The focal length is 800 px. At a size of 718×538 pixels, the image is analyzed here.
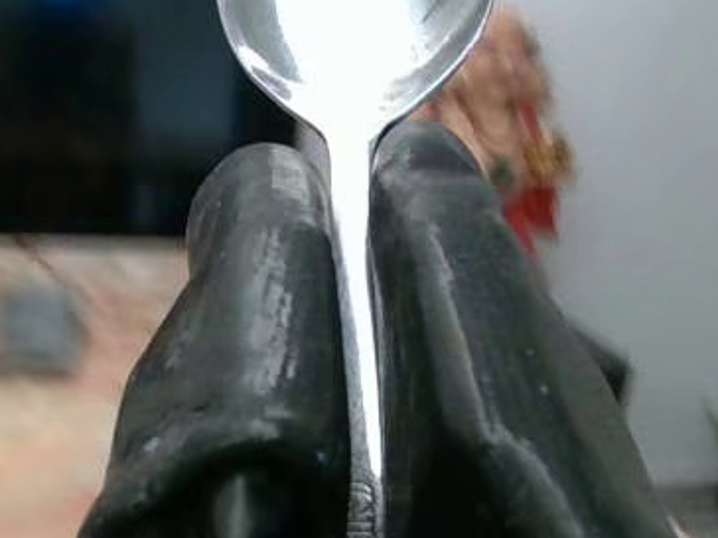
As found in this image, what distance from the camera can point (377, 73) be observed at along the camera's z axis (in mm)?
111

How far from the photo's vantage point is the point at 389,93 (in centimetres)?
11.0

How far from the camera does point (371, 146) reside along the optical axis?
104mm

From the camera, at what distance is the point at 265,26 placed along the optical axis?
11.7cm

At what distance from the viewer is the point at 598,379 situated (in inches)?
3.01

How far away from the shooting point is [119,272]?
89.2 centimetres

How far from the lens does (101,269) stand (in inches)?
35.59

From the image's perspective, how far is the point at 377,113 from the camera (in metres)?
0.108

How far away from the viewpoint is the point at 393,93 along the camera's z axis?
0.110 metres
